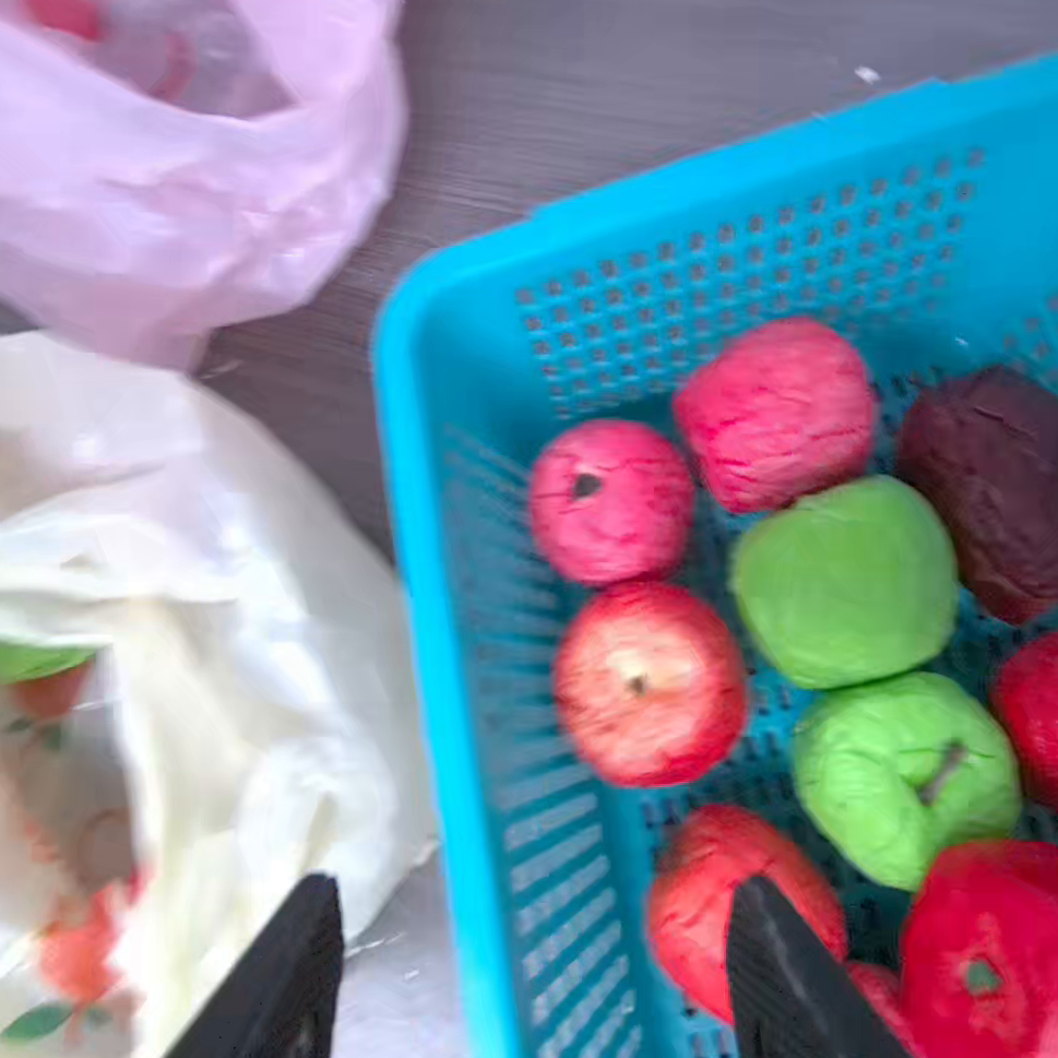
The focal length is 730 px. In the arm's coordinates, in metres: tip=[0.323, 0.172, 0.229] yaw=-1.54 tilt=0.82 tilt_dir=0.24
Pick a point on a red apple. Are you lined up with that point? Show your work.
Red apple: pixel (653, 709)
Going straight down, the gripper lands at: (674, 808)
Error right in the picture ~ -0.001 m
Error up in the picture ~ 0.031 m
Picture right, in the arm's axes = (cos(yaw), sin(yaw)) = (cos(-1.54), sin(-1.54)) = (0.031, -1.000)
Picture up, in the arm's axes = (-sin(yaw), cos(yaw)) = (1.000, 0.031)
Move = error right * picture right + error up * picture up = -0.001 * (0.031, -1.000) + 0.031 * (1.000, 0.031) = (0.031, 0.002) m
New position = tip + move = (0.323, 0.172) + (0.031, 0.002) = (0.354, 0.174) m
Distance to move = sqrt(0.031**2 + 0.002**2) = 0.031 m
Lined up (within 0.02 m)? 0.031 >= 0.02, so no
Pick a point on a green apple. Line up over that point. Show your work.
Green apple: pixel (907, 776)
Going straight down, the gripper lands at: (674, 808)
Error right in the picture ~ 0.076 m
Error up in the picture ~ 0.013 m
Picture right, in the arm's axes = (cos(yaw), sin(yaw)) = (cos(-1.54), sin(-1.54)) = (0.031, -1.000)
Picture up, in the arm's axes = (-sin(yaw), cos(yaw)) = (1.000, 0.031)
Move = error right * picture right + error up * picture up = 0.076 * (0.031, -1.000) + 0.013 * (1.000, 0.031) = (0.015, -0.076) m
New position = tip + move = (0.323, 0.172) + (0.015, -0.076) = (0.338, 0.096) m
Distance to move = sqrt(0.015**2 + (-0.076)**2) = 0.077 m
Lined up to begin with (within 0.02 m)? 0.077 >= 0.02, so no
